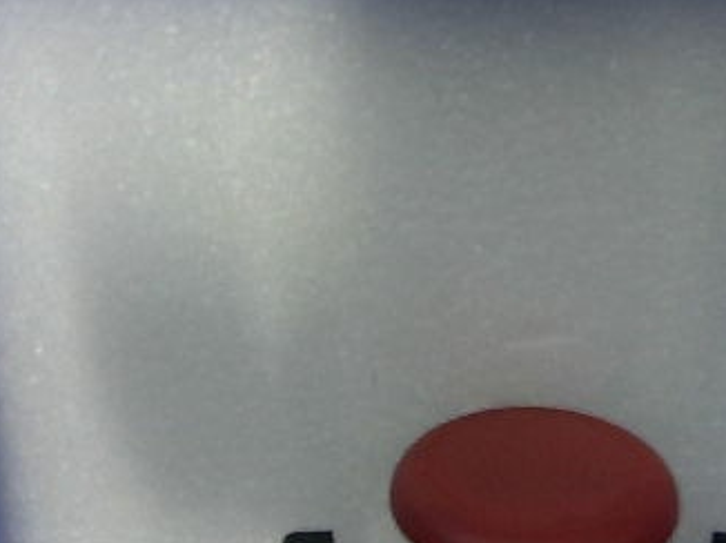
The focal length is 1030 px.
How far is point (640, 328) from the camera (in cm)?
15.6
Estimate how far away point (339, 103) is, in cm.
14.7
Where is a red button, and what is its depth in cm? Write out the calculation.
Pixel: (542, 504)
Endpoints: (393, 501), (675, 501)
Apparent span = 675 − 393 = 282 px
Actual span ≈ 3.6 cm
Distance = focal length × actual span ÷ apparent span = 1030 × 3.6 ÷ 282 = 13.1 cm
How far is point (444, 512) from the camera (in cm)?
13.1
